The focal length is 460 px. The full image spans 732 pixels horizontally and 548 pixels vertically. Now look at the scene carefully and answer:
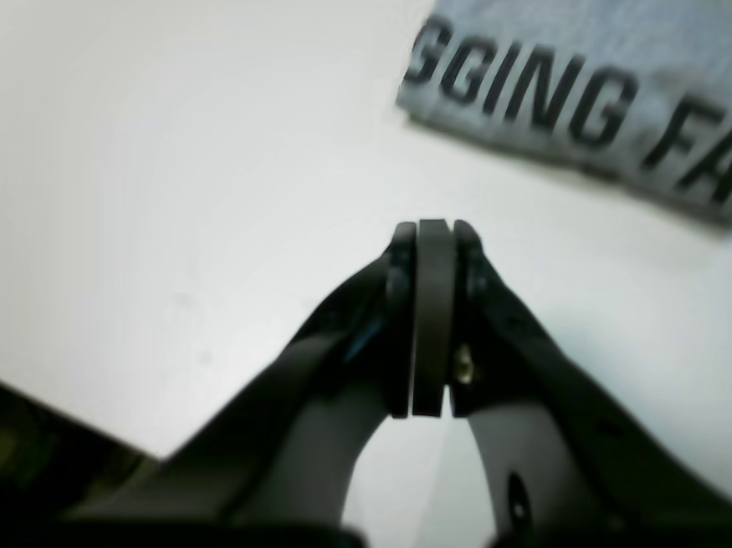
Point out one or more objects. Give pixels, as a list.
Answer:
- T-shirt [643,64]

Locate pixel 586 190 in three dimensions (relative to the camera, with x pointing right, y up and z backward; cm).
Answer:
(12.2, 4.7, -23.6)

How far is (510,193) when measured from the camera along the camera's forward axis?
24.4 centimetres

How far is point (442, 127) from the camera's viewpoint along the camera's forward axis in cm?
26.4

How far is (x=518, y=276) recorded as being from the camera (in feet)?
0.75

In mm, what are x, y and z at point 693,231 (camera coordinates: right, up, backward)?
(172, 23, -216)

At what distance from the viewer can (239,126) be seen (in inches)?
11.18

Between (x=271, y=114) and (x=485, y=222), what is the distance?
14.3 centimetres

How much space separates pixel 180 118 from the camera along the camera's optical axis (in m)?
0.29

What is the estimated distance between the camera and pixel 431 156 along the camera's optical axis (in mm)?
251

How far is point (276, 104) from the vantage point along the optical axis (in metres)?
0.29

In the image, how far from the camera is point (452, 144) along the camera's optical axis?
0.26 m
